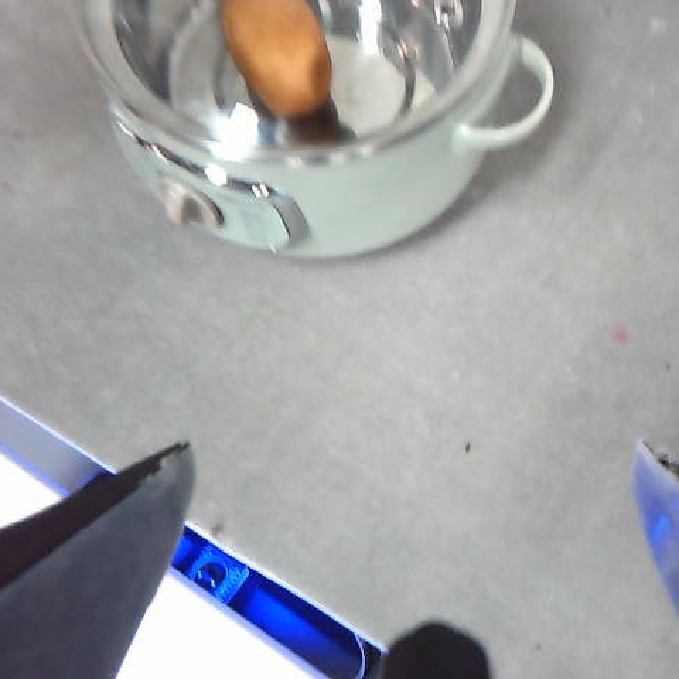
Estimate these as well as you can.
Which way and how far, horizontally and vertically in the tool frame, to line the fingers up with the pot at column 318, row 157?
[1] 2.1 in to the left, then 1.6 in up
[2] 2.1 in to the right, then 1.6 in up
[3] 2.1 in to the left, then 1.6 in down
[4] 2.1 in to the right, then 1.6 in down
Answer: 1
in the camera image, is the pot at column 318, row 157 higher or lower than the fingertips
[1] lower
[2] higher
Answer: 2
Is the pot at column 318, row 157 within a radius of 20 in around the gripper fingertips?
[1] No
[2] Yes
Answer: 2
